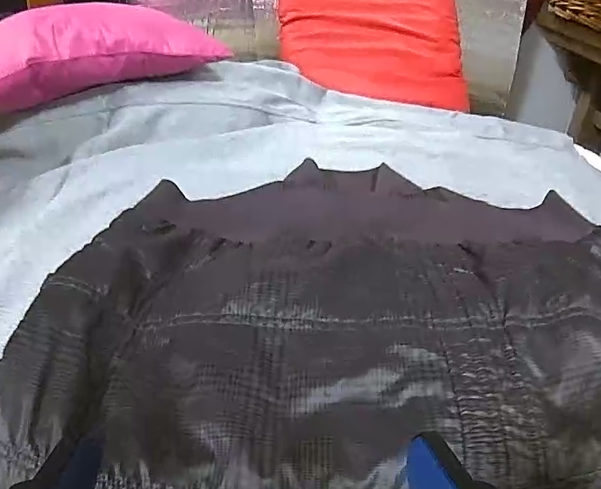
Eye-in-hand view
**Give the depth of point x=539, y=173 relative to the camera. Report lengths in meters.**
Approximately 0.594m

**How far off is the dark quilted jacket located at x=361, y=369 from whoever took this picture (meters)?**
Approximately 0.220m

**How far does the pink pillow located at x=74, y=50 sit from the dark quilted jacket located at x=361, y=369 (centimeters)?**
Approximately 51.2cm

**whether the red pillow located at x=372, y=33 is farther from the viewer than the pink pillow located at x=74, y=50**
Yes

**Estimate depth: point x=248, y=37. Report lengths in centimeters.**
Approximately 99.3cm

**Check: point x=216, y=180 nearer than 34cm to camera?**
No

